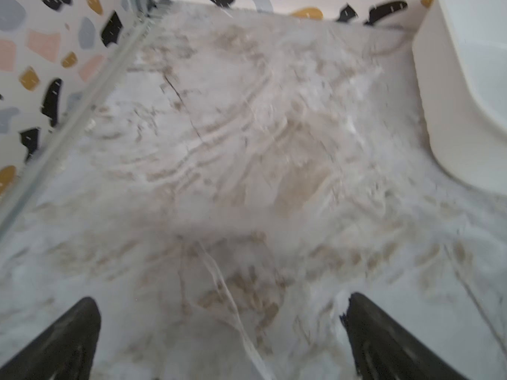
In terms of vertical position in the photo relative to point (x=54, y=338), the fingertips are further up.
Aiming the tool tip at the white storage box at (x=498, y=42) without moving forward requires 32.1 cm right and 7.6 cm up.
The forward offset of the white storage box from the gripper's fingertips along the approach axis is 25.8 cm.
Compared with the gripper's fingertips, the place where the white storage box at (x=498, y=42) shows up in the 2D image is higher.
